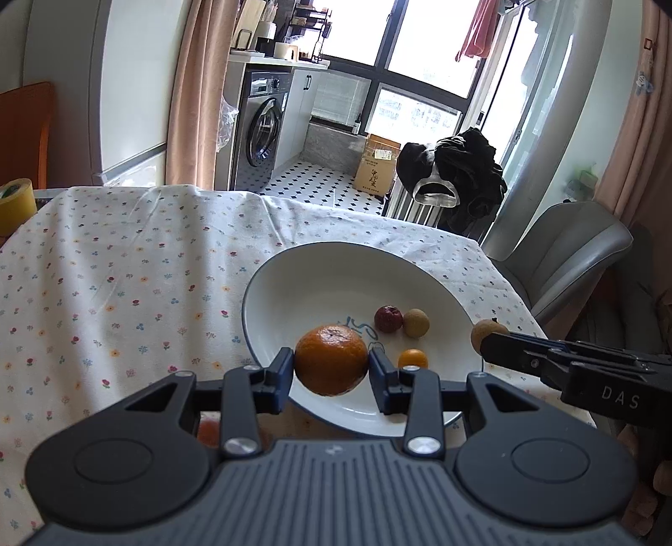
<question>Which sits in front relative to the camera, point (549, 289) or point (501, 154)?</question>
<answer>point (549, 289)</answer>
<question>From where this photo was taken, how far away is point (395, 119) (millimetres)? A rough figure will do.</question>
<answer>2480mm</answer>
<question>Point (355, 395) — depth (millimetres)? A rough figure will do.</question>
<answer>228mm</answer>
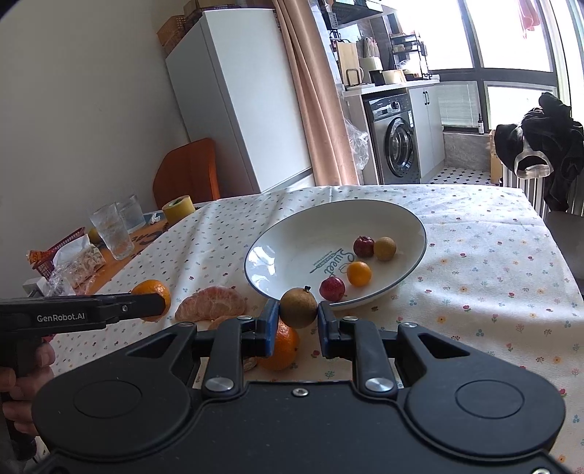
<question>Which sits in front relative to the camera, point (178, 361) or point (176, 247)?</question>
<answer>point (178, 361)</answer>
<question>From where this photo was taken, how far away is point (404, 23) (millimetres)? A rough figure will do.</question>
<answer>1977mm</answer>
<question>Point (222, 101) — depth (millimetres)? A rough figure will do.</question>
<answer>995mm</answer>
